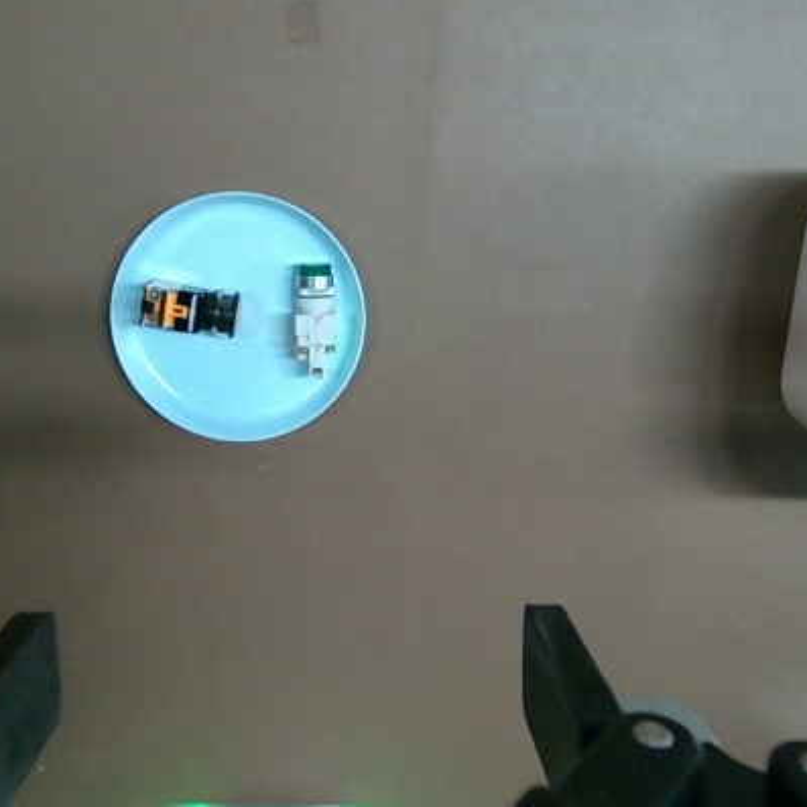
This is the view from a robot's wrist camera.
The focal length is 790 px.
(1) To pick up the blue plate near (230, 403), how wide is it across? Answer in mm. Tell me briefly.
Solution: The blue plate near (230, 403) has a width of 188 mm.
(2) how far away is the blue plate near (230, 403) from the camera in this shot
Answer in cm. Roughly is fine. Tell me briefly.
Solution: The blue plate near (230, 403) is at a depth of 60 cm.
